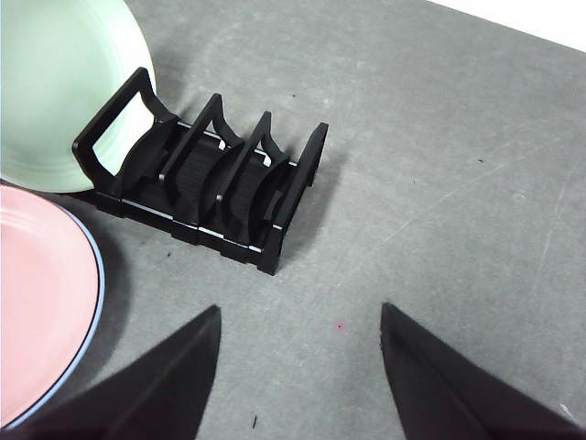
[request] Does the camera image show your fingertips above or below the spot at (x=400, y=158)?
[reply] below
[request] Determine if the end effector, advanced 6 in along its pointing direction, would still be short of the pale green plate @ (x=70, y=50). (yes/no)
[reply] yes
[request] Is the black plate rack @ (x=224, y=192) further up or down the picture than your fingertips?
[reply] up
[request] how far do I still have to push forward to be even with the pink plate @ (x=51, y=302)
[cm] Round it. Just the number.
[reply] 17
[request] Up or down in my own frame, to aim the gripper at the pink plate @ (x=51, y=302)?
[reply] down
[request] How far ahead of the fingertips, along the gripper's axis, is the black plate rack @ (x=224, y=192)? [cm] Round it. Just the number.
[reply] 19
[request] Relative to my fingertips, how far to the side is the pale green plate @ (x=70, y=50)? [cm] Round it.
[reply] left 20
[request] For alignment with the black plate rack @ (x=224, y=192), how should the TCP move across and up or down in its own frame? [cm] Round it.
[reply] left 6, then down 2
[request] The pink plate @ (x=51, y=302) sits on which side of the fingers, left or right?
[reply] left
